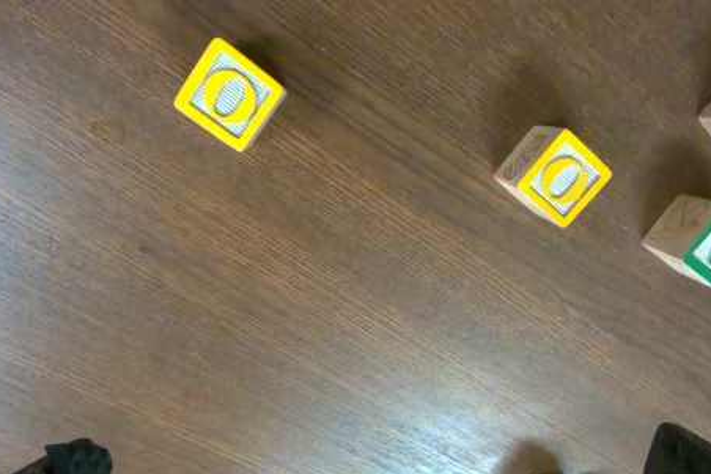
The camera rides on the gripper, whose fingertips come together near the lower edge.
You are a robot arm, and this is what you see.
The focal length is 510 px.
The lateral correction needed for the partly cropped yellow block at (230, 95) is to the left.
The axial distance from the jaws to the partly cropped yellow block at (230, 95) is 5.2in.
